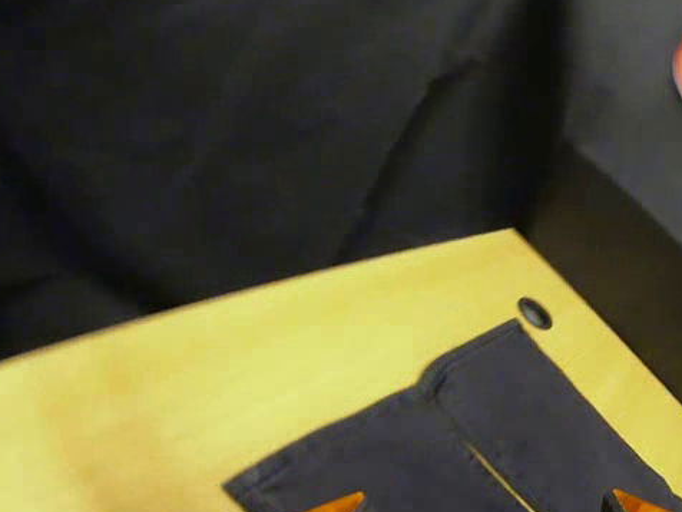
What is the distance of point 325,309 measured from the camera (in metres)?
0.408

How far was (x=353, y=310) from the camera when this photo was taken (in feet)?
1.374

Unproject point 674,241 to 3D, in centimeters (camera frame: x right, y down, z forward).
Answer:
(40.1, -3.4, 45.5)

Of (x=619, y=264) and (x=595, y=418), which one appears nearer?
(x=595, y=418)

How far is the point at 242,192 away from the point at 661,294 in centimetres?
65.0

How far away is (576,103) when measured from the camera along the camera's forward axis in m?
0.521

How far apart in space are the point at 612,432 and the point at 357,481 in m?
0.292

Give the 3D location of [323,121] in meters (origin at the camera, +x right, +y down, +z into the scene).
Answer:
(-0.039, -0.230, 0.677)

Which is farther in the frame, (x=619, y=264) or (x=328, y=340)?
(x=619, y=264)

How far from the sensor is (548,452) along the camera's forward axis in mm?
335

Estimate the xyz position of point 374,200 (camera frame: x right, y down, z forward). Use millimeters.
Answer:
(55, -110, 801)

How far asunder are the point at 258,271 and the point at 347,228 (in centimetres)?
18.5

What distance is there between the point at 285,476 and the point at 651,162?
21.60 inches

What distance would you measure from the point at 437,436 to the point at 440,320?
0.517 feet

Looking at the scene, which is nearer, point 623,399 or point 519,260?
point 623,399

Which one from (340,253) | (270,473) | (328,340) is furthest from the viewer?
(340,253)

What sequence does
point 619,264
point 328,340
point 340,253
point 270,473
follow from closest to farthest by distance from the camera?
point 270,473
point 328,340
point 619,264
point 340,253

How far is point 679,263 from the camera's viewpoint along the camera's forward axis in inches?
17.99

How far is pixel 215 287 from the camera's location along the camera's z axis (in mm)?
843

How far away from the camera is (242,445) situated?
0.910 feet

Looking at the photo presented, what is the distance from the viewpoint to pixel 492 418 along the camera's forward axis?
1.158ft

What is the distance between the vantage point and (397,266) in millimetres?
501

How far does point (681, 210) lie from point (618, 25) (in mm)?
297
